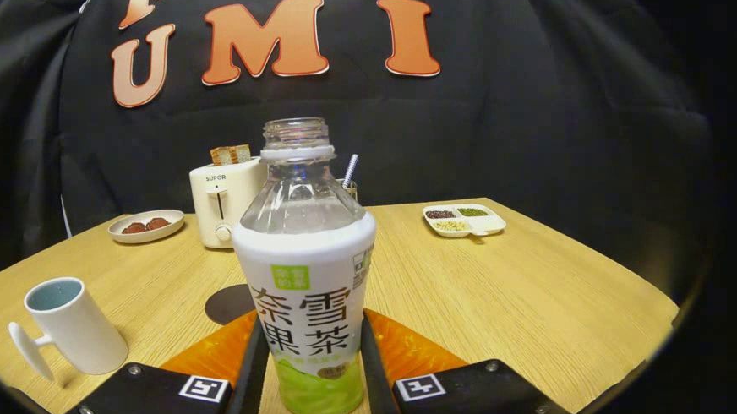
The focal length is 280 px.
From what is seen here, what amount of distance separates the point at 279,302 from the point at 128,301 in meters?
0.294

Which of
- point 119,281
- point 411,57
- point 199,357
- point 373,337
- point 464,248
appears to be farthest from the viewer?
point 411,57

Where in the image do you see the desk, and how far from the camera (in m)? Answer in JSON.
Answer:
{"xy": [510, 296], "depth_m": 0.271}

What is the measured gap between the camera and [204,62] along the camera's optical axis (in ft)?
1.646

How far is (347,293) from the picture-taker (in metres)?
0.098

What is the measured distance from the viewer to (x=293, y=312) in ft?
0.304

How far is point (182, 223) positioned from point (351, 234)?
21.24 inches

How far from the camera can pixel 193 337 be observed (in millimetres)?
192

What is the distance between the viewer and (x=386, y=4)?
0.513 metres

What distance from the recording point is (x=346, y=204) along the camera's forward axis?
0.320 ft

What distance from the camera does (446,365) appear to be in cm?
8.8

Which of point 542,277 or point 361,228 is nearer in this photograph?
point 361,228

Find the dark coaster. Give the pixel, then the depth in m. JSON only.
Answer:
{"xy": [227, 302], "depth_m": 0.252}

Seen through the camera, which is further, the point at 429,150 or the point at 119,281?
the point at 429,150

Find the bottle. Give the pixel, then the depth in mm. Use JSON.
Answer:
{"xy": [308, 280], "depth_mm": 87}

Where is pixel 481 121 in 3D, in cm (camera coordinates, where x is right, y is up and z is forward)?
(30.1, 24.4, 64.3)

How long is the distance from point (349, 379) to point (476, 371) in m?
0.077

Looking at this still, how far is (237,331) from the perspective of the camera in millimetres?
107

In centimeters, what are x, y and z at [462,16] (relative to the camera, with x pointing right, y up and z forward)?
(29.7, 57.8, 54.7)

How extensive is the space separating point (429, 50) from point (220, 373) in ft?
2.437

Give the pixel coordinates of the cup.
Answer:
[73, 325]
